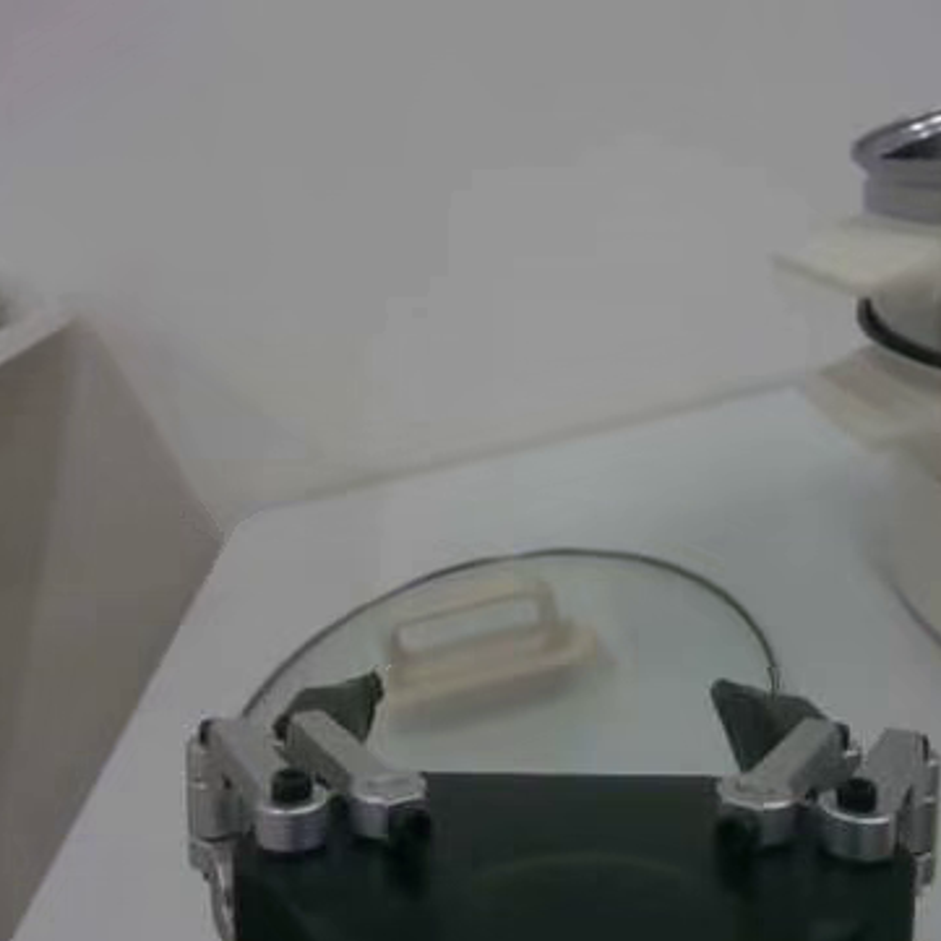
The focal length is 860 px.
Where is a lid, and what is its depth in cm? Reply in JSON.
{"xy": [551, 655], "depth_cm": 40.6}
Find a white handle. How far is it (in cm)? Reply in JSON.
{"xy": [911, 264], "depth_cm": 28.5}
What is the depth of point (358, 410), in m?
0.70
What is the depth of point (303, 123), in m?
0.61
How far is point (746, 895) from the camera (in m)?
0.13
